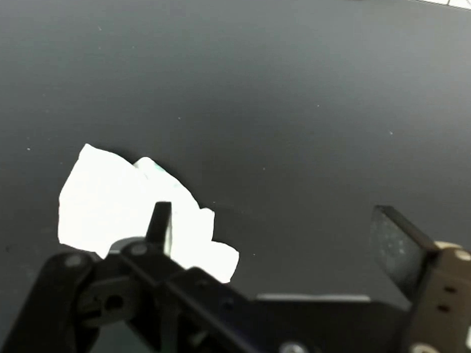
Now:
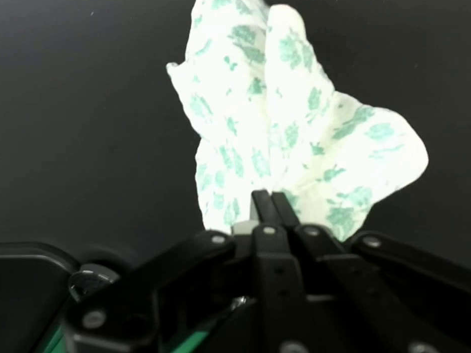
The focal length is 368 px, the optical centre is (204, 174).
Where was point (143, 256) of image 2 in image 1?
[3, 340]
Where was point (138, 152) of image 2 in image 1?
[29, 256]
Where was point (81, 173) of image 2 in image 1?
out of view
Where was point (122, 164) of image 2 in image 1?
[11, 261]
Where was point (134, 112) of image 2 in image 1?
[37, 226]
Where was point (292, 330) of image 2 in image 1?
on the gripper
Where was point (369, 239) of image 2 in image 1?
on the gripper
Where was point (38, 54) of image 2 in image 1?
out of view
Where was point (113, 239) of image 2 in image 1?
out of view
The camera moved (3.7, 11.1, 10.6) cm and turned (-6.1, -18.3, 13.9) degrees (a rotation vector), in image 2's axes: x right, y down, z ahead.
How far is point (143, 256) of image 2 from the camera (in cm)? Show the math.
Same point in image 1: (3, 340)
Lens distortion: small
Corrected for the turn = (3, 340) rotated by (6.1, 18.3, -13.9) degrees = (175, 306)
Shift in y = 306 - 256 = 50 px
Pixels from centre = 306 - 174 = 132 px
Depth = (focal length · move down - pixels from centre · move ahead) / shift = (368 · 11.1 - 132 · 10.6) / 50 = (4084.8 - 1399.2) / 50 = 2685.6 / 50 = 53.7 cm
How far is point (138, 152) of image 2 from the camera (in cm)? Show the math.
Same point in image 1: (29, 256)
Lens distortion: small
Corrected for the turn = (29, 256) rotated by (6.1, 18.3, -13.9) degrees = (176, 233)
Shift in y = 233 - 152 = 81 px
Pixels from centre = 233 - 174 = 59 px
Depth = (focal length · move down - pixels from centre · move ahead) / shift = (368 · 11.1 - 59 · 10.6) / 81 = (4084.8 - 625.4) / 81 = 3459.4 / 81 = 42.7 cm
